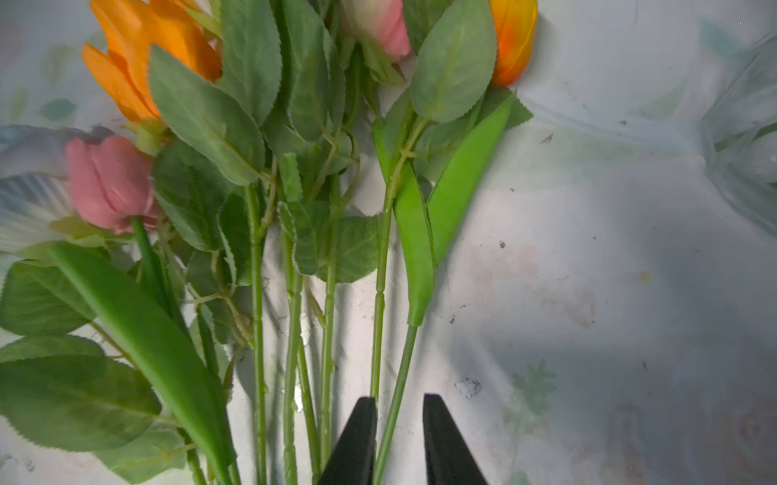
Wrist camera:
(1) Robot self-check: advance 10 cm in gripper direction; still short of the pink tulip located at (x=111, y=187)? True or false?
Solution: False.
(2) For alignment with the tallest yellow tulip located at (x=139, y=24), what lateral step should the arm take? A rough figure will do.
Solution: 12 cm to the left.
(3) The pink tulip located at (x=111, y=187), left or right of the fingertips, and how much? A rough figure will do.
Solution: 13 cm to the left.
